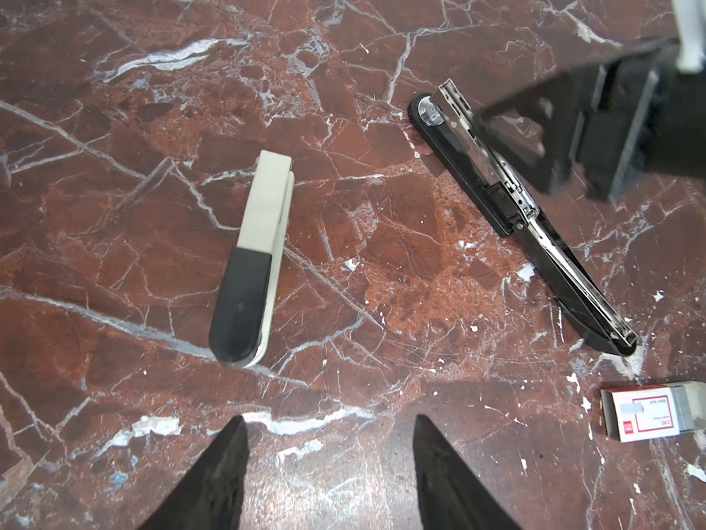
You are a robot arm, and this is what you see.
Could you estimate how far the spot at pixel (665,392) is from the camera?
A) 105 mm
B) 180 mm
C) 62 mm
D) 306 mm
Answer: D
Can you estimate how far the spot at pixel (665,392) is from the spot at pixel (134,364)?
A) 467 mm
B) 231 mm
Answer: A
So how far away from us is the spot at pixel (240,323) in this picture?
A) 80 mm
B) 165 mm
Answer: B
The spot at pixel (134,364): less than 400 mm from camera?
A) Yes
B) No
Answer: A
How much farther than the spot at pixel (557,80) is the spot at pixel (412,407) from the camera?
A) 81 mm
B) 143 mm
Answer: A
